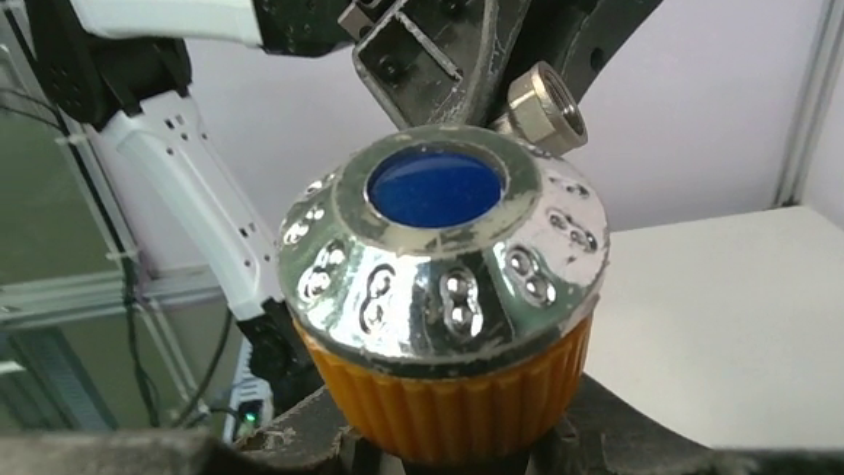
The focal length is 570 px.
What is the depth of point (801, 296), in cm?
70.3
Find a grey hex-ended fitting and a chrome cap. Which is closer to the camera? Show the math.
Grey hex-ended fitting: pixel (542, 115), depth ≈ 14.9 cm
Chrome cap: pixel (463, 299), depth ≈ 5.6 cm
Depths: 5.6 < 14.9
Answer: chrome cap
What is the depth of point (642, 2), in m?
0.204
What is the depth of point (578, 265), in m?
0.062
